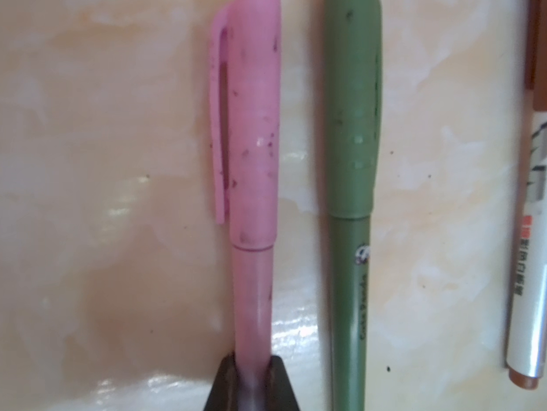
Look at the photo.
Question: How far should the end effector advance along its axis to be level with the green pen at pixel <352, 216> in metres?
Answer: 0.011

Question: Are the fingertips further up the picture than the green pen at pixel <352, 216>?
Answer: no

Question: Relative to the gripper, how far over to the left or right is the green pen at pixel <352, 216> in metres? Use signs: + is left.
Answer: -0.030

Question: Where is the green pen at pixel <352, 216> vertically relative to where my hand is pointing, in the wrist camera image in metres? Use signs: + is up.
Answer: 0.046

